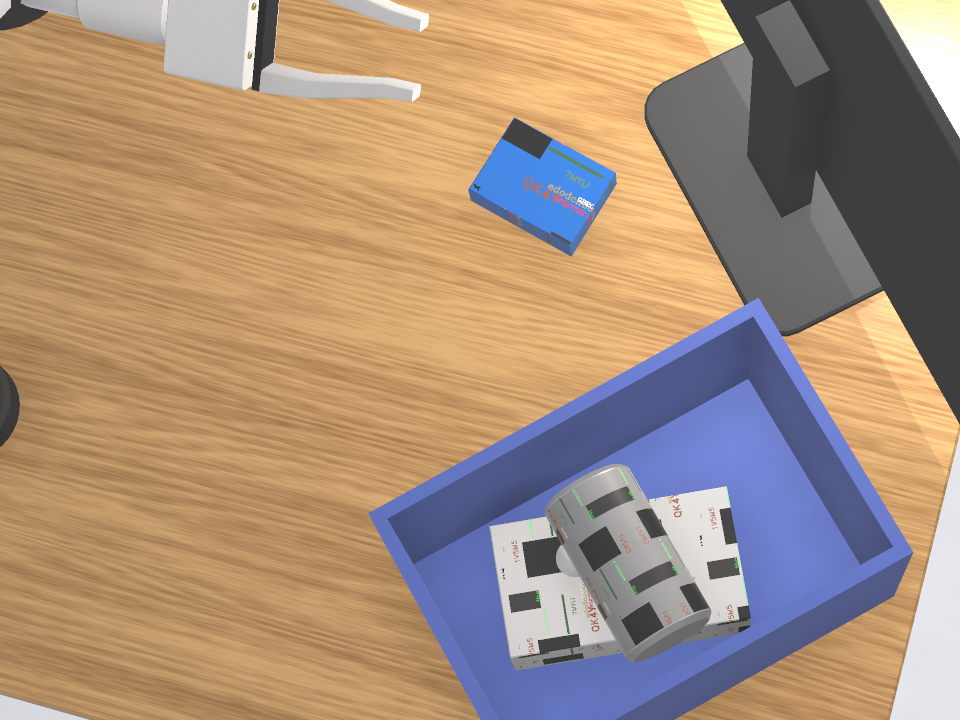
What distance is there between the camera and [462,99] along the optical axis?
6.471 ft

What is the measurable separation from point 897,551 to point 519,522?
278 mm

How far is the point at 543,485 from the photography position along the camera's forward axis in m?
1.86

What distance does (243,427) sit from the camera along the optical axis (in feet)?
6.29

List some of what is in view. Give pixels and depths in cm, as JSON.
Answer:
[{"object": "monitor", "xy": [822, 170], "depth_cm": 183.3}, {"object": "box", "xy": [542, 186], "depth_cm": 192.0}]

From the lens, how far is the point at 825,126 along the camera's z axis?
1.76 m

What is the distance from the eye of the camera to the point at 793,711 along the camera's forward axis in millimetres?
1832

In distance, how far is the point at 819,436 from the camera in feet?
5.69

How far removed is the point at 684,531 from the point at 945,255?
0.31 m

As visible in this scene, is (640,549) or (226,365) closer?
(640,549)

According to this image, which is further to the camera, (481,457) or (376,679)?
(376,679)

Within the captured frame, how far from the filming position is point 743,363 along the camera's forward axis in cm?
184.3

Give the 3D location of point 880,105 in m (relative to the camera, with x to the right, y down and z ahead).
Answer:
(0.246, -0.156, 1.581)

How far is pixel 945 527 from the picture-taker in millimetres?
2610

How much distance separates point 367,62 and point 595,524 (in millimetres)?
457

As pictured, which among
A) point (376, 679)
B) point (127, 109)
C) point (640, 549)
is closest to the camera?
point (640, 549)

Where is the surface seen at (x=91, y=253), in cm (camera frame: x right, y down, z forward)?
(-29.6, -8.1, 196.4)

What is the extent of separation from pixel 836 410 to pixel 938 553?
2.502 feet
